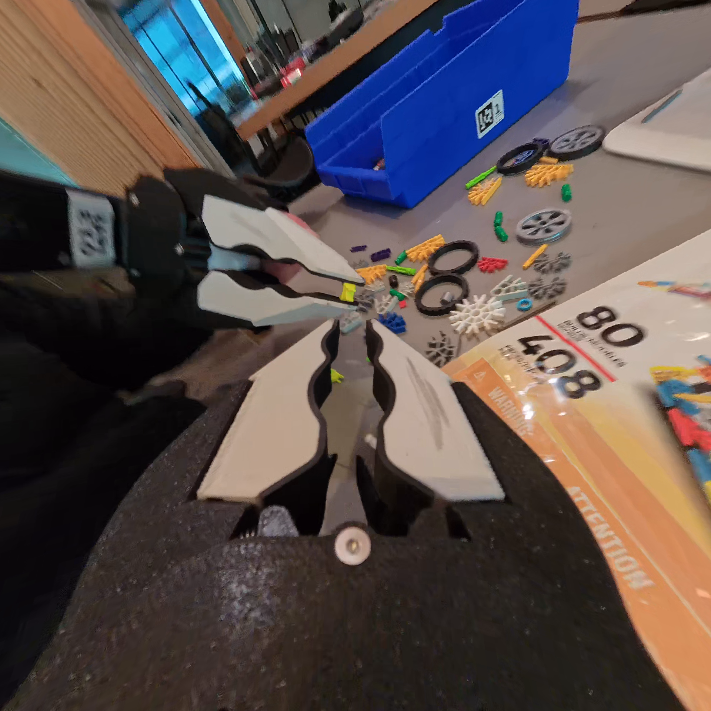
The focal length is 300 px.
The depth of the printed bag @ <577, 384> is 6.0in.
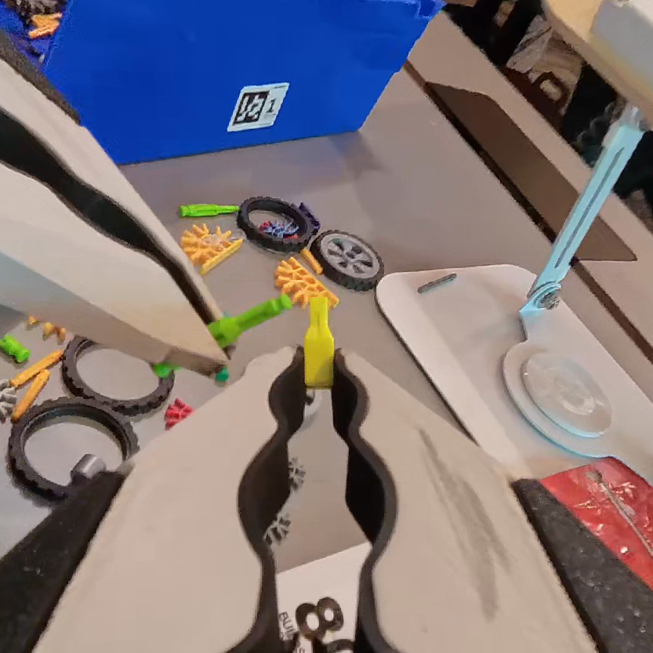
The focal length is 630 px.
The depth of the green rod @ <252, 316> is 5.6in.
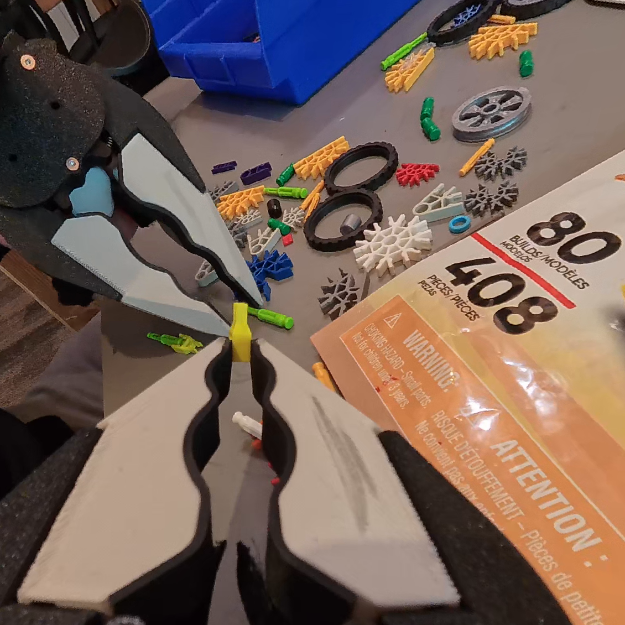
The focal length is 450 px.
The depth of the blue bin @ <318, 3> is 14.5in.
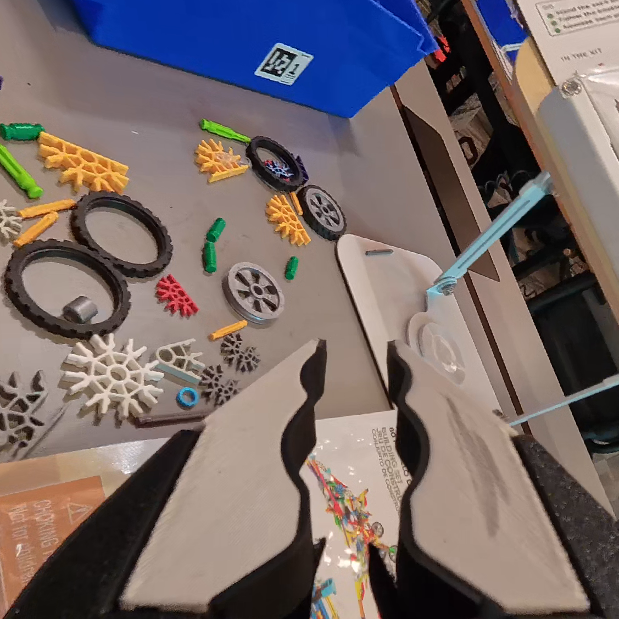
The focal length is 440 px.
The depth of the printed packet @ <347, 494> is 9.2in.
